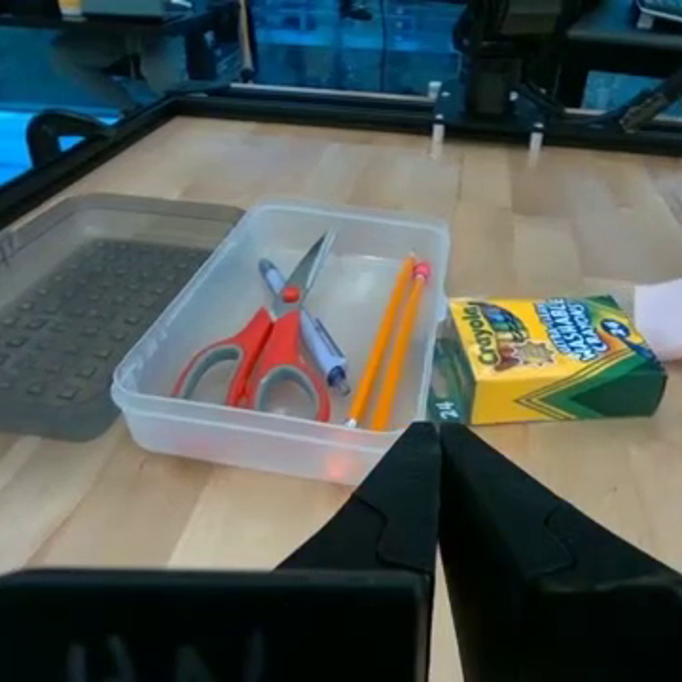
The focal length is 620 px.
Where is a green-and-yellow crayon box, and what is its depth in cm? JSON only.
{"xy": [540, 360], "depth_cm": 30.1}
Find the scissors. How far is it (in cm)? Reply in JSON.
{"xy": [264, 347], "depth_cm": 32.3}
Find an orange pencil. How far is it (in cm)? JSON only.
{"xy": [381, 415], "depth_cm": 28.9}
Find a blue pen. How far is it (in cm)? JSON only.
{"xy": [323, 347], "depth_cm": 31.8}
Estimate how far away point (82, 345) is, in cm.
33.9
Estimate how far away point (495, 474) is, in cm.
8.2
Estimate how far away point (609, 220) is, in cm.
51.7
